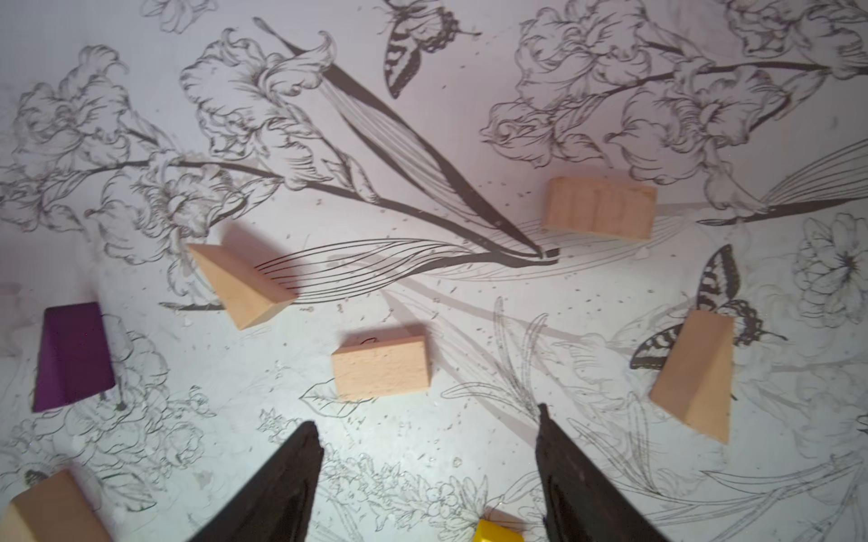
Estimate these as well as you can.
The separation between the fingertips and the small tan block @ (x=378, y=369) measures 100 mm.
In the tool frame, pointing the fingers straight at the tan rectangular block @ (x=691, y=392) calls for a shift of 145 mm to the right and 45 mm down.
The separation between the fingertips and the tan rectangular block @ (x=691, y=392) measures 163 mm.
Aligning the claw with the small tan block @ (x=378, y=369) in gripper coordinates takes 32 mm to the left and 51 mm down.
